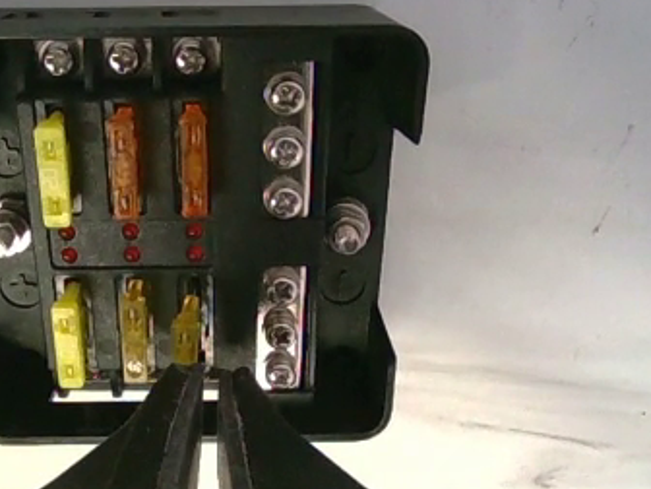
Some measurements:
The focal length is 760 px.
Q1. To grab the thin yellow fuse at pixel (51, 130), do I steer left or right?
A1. Left.

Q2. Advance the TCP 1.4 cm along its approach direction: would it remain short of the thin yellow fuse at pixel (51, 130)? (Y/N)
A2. Y.

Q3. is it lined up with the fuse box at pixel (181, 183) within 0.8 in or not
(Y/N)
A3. N.

